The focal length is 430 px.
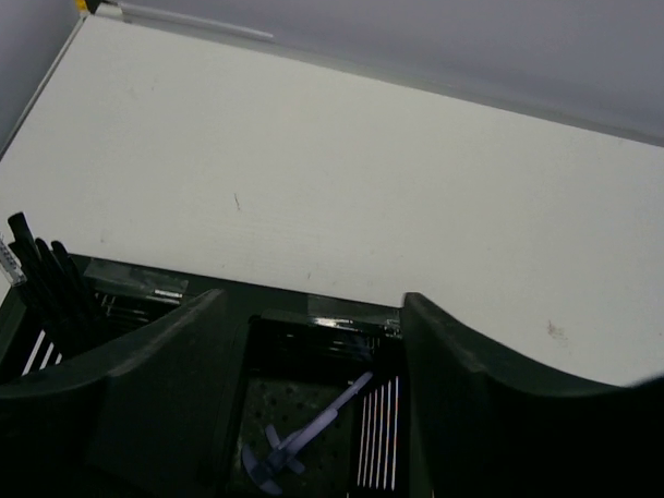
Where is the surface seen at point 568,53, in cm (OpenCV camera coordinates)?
(25.6, -21.1, 45.8)

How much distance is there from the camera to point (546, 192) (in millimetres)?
434

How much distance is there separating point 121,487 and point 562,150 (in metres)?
0.511

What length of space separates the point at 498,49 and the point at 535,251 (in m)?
0.230

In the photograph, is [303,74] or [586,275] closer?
[586,275]

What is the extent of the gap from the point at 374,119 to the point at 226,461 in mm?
357

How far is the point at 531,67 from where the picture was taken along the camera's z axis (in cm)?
47.7

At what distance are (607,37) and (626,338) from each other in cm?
30.5

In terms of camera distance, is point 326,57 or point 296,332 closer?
point 296,332

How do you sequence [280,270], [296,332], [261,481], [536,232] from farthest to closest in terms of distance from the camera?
[536,232], [280,270], [261,481], [296,332]

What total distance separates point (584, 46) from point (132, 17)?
1.591 feet

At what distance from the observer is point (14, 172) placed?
0.339 metres

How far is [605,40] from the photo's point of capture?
43.9cm

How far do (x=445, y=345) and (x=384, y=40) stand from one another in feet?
1.492

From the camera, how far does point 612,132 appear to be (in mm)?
515

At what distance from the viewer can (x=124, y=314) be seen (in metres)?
0.199

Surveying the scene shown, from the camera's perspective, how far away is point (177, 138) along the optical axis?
1.255 feet

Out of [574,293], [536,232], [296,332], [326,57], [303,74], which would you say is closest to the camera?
[296,332]

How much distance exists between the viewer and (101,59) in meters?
0.410

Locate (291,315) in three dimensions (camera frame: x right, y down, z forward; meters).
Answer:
(-0.018, 0.030, 0.192)

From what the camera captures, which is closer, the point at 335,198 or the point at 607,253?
the point at 335,198

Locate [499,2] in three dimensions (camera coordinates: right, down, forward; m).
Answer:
(0.166, -0.243, 0.418)

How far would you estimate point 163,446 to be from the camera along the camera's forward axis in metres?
0.094
